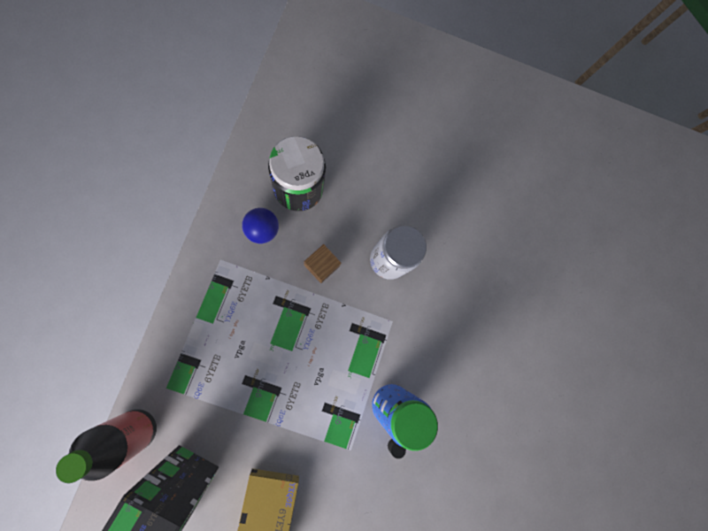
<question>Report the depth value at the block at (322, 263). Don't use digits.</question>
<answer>Sixty-one centimetres</answer>
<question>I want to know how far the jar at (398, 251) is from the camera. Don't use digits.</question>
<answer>Fifty-five centimetres</answer>
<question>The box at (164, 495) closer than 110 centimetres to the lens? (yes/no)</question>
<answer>Yes</answer>
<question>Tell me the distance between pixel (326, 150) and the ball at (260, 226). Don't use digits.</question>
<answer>Nineteen centimetres</answer>
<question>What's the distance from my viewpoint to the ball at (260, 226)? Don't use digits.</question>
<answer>Fifty-nine centimetres</answer>
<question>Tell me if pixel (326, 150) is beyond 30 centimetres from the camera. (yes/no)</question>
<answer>Yes</answer>
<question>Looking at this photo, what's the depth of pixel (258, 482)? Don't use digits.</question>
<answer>Fifty-six centimetres</answer>
